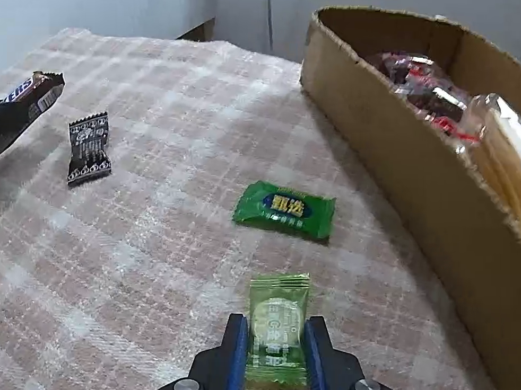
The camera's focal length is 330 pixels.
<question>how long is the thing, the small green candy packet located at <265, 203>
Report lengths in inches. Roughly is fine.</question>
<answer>Maybe 2 inches.</answer>
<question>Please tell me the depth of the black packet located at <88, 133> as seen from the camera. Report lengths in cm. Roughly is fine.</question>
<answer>It's about 17 centimeters away.</answer>
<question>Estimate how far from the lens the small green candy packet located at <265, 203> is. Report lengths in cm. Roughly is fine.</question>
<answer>Approximately 15 centimeters.</answer>
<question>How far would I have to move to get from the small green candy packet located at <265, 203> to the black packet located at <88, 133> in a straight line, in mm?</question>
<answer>It's about 120 millimeters.</answer>
